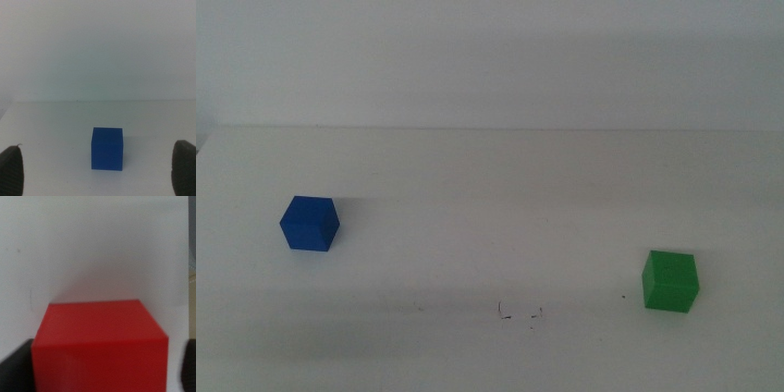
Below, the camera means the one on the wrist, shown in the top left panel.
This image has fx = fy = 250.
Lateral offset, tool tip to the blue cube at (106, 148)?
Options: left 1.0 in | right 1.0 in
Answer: right 1.0 in
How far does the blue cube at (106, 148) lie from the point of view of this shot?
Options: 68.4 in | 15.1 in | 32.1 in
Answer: 15.1 in
